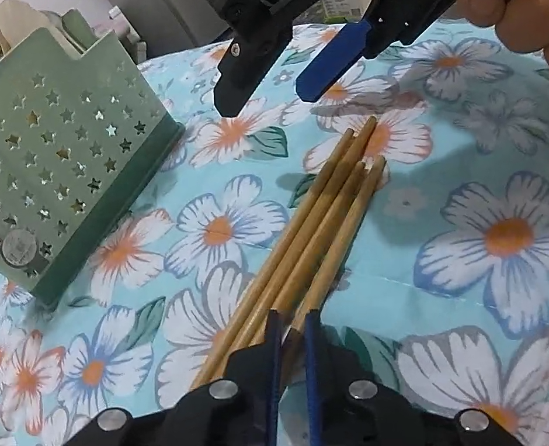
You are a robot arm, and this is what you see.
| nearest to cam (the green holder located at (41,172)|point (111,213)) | green holder located at (41,172) |
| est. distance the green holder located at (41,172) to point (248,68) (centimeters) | 15.3 |
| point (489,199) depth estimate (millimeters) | 124 |
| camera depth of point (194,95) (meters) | 0.301 |
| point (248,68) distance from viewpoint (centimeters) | 13.2 |
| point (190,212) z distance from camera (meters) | 0.200 |
